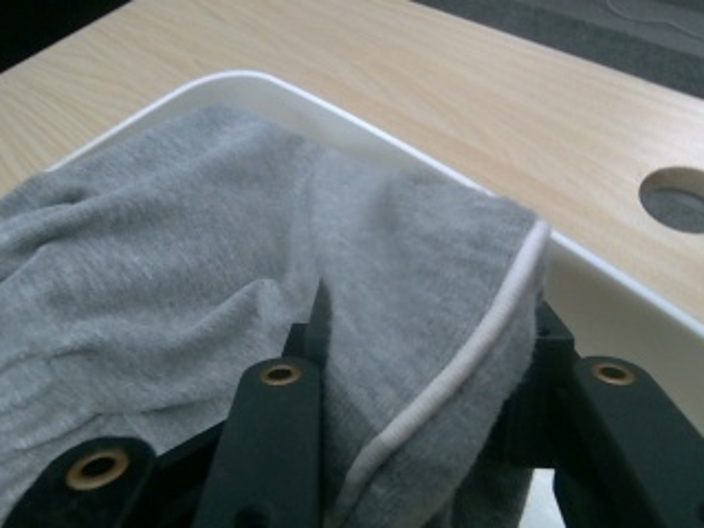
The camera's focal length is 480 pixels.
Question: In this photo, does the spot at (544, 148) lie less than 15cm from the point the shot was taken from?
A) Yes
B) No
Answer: B

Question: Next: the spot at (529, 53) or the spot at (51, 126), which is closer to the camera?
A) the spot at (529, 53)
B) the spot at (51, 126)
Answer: A

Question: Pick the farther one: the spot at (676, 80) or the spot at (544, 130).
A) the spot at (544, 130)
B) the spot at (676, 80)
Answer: B

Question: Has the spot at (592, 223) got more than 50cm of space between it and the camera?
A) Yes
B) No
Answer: B

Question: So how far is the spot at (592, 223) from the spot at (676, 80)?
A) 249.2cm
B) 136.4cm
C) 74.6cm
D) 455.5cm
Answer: B

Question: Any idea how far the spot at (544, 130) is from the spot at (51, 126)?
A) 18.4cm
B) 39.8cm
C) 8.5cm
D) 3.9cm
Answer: B

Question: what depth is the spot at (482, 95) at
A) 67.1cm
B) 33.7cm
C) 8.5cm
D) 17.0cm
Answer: B

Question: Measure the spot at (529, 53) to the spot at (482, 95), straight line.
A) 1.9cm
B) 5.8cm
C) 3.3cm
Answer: B

